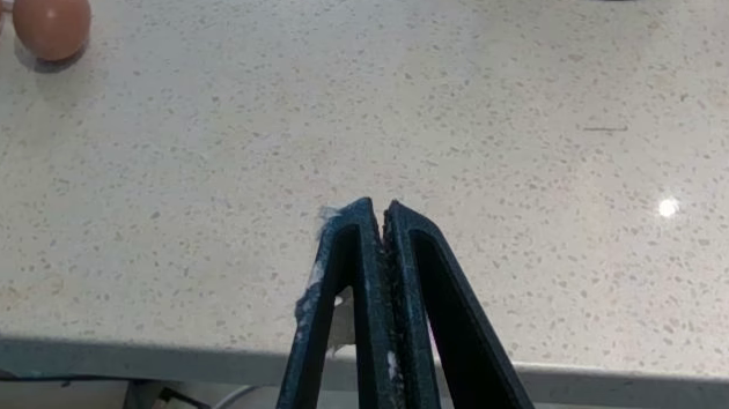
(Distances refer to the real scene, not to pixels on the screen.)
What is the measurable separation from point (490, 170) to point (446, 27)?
121 millimetres

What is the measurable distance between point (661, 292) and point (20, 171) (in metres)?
0.349

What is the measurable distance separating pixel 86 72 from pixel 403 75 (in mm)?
196

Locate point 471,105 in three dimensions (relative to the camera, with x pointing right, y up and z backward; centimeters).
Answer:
(6.2, 5.8, -45.3)

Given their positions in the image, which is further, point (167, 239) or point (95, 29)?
point (95, 29)

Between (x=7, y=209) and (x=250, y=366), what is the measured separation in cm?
16.2

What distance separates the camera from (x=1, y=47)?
467mm

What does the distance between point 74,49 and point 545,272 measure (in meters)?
0.306

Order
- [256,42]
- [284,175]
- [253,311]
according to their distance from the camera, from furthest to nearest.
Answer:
[256,42] → [284,175] → [253,311]

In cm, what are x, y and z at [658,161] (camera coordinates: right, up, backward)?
(16.4, 2.4, -43.3)

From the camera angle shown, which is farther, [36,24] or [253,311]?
[36,24]

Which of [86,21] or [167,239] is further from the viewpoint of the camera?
[86,21]

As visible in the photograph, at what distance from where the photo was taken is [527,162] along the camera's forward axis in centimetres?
42.7

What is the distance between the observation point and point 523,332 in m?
0.362

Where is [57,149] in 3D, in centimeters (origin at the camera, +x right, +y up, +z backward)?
(-17.7, 3.2, -41.8)

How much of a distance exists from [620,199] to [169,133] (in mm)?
255

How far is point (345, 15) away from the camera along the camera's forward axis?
0.496 m

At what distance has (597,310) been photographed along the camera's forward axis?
372mm

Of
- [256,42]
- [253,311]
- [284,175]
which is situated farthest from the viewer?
[256,42]

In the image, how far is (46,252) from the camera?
0.377 metres

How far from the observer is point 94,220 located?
1.280 feet

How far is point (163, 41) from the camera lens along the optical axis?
475 millimetres

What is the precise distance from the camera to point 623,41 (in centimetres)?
49.4
